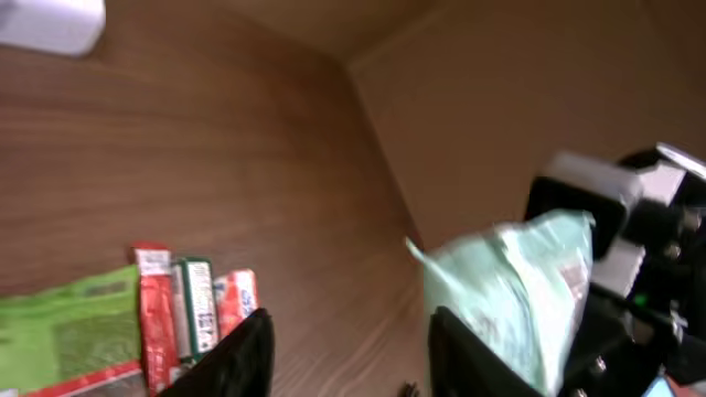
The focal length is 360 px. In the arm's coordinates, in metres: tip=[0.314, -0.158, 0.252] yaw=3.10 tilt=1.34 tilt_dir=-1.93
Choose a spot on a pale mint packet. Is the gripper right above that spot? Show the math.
Pale mint packet: pixel (509, 275)
Going straight down, the gripper lands: below the picture
Error right in the picture: about 0.043 m
Error up in the picture: about 0.023 m
Picture right, in the arm's axes = (cos(yaw), sin(yaw)) = (cos(3.10), sin(3.10)) = (-0.999, 0.042)
Picture up, in the arm's axes = (-sin(yaw), cos(yaw)) = (-0.042, -0.999)
Move = error right * picture right + error up * picture up = 0.043 * (-0.999, 0.042) + 0.023 * (-0.042, -0.999) = (-0.044, -0.021) m
New position = tip + move = (0.314, -0.158) + (-0.044, -0.021) = (0.270, -0.179) m
Distance to move = sqrt((-0.044)^2 + (-0.021)^2) = 0.049 m
Lined up (within 0.02 m)? 0.049 >= 0.02, so no
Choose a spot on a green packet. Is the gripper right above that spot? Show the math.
Green packet: pixel (70, 326)
Going straight down, the gripper lands: below the picture
Error right in the picture: about 0.005 m
Error up in the picture: about 0.058 m
Picture right, in the arm's axes = (cos(yaw), sin(yaw)) = (cos(3.10), sin(3.10)) = (-0.999, 0.042)
Picture up, in the arm's axes = (-sin(yaw), cos(yaw)) = (-0.042, -0.999)
Move = error right * picture right + error up * picture up = 0.005 * (-0.999, 0.042) + 0.058 * (-0.042, -0.999) = (-0.007, -0.058) m
New position = tip + move = (0.314, -0.158) + (-0.007, -0.058) = (0.307, -0.216) m
Distance to move = sqrt((-0.007)^2 + (-0.058)^2) = 0.058 m
Lined up (within 0.02 m)? 0.058 >= 0.02, so no
